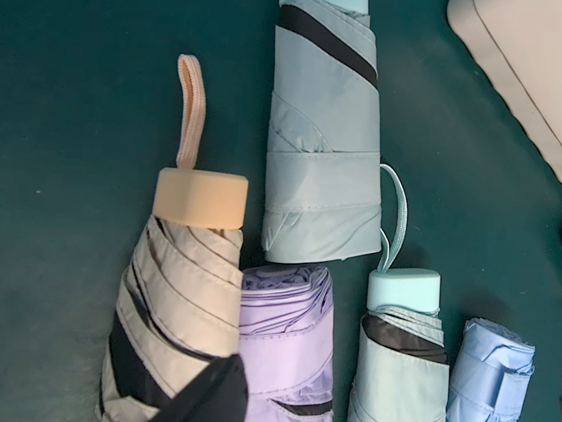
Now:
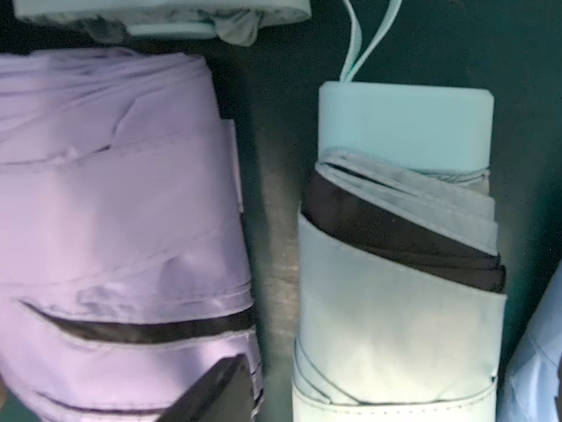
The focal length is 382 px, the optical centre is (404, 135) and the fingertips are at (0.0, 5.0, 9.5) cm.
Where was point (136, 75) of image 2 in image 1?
[322, 284]
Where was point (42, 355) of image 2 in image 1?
out of view
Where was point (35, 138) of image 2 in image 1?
[305, 319]
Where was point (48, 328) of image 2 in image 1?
[283, 412]
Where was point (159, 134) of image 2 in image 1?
[327, 309]
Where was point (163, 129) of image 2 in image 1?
[328, 306]
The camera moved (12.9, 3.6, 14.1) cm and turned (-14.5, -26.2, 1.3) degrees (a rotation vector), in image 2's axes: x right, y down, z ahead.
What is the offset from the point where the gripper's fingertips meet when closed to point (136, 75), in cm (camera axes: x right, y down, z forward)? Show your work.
Same point in image 1: (322, 284)
Lens distortion: small
Corrected for the turn = (322, 284) rotated by (14.5, 26.2, -1.3) degrees = (503, 180)
Disparity in x = 503 − 136 = 367 px
Pixels from centre = 503 − 404 = 99 px
Depth = (focal length × move right − pixels from centre × move ahead) ÷ disparity = (382 × 12.9 − 99 × 14.1) ÷ 367 = (4927.8 − 1395.9) ÷ 367 = 3531.9 ÷ 367 = 9.6 cm
Right of the camera = (x − centre x) × depth ÷ focal length = (136 − 404) × 9.6 ÷ 382 = -6.7 cm
Down from the camera = (y − centre y) × depth ÷ focal length = (75 − 135) × 9.6 ÷ 382 = -1.5 cm
Offset = (right, down, depth) − fingertips = (-6.7, -1.5, 9.6) − (0.0, 5.0, 9.5) = (-6.7, -6.5, 0.1) cm
Would closing now pinch that exact spot? no
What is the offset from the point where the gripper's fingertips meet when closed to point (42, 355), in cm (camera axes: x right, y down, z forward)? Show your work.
Same point in image 1: out of view, so can't triangulate
Depth ≈ 9.4 cm
Right of the camera ≈ -9.0 cm
Down from the camera ≈ 5.1 cm
Offset = (right, down, depth) − fingertips = (-9.0, 5.1, 9.4) − (0.0, 5.0, 9.5) = (-9.0, 0.1, -0.1) cm
Would closing now pinch that exact spot? no
